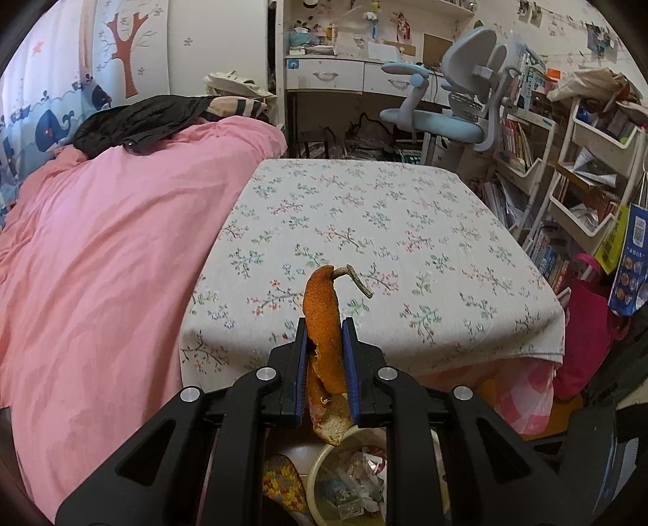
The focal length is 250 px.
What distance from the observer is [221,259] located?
0.30m

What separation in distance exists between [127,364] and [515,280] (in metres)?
0.47

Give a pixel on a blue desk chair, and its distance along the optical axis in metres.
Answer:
(453, 105), 0.655 metres

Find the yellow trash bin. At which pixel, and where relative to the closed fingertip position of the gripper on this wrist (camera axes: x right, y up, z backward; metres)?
(318, 465), offset (-0.005, -0.236, -0.123)

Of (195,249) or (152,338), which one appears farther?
(195,249)

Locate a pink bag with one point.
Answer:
(587, 323)

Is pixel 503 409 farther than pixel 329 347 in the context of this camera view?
Yes

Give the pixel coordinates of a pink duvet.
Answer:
(101,242)

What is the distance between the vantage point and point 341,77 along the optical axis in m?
1.06

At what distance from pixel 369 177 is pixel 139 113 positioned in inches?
38.79

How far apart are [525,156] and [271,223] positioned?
1.06 meters

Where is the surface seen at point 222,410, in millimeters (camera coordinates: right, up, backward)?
(-33, -48, -66)

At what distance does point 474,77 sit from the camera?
0.56 metres

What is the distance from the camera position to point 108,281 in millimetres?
198

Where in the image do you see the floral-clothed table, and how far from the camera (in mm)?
(364, 211), 407 mm

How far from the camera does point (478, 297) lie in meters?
0.26

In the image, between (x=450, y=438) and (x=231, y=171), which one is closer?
(x=450, y=438)

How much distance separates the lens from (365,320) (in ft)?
0.78

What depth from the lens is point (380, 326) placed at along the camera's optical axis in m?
0.23

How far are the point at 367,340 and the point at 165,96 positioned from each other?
1.20 metres

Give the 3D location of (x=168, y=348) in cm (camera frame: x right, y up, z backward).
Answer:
(-15.0, -8.3, -19.9)

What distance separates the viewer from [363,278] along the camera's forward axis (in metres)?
0.28
